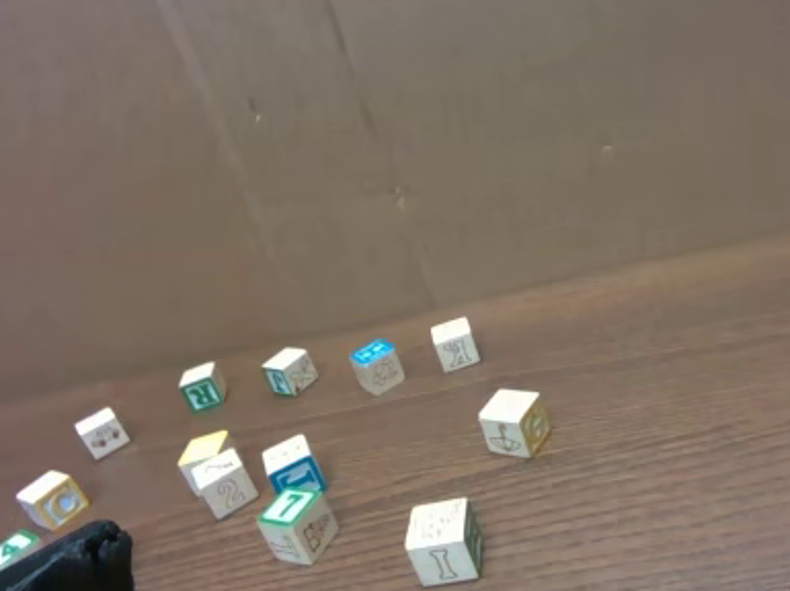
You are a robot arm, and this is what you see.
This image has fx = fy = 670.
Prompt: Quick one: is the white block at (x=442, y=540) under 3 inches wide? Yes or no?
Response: yes

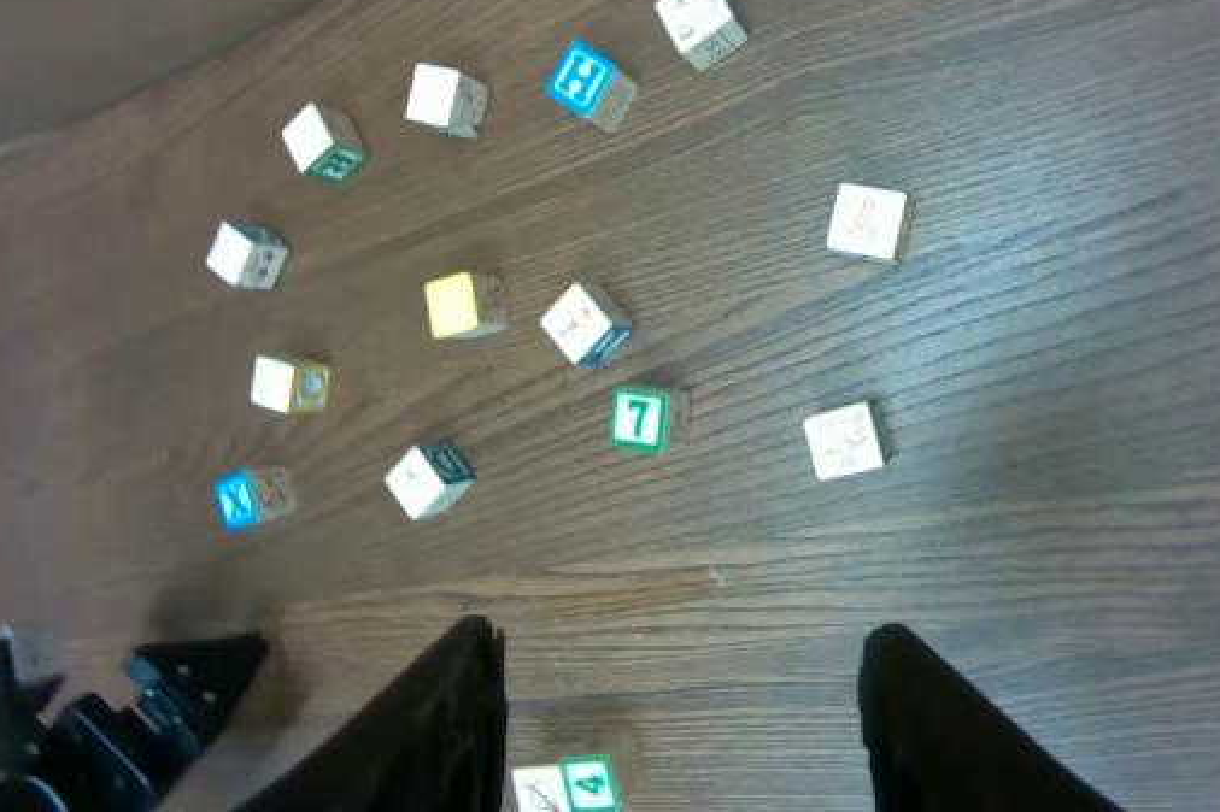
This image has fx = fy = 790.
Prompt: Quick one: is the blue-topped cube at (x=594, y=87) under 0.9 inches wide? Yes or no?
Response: no

